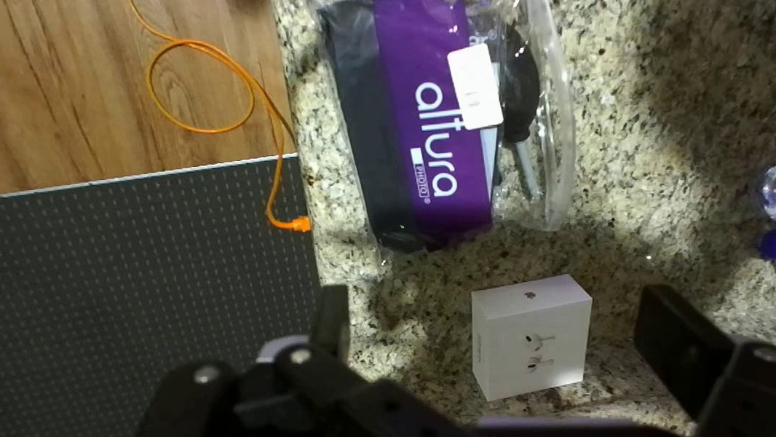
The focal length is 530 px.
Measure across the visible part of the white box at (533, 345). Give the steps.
True size ≈ 10.9 cm
Edges: (522, 283), (542, 389)
Apparent size = sqrt((542 - 522)^2 + (389 - 283)^2) = 108 px
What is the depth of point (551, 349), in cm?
49.7
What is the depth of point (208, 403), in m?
0.098
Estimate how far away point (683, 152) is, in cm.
48.1
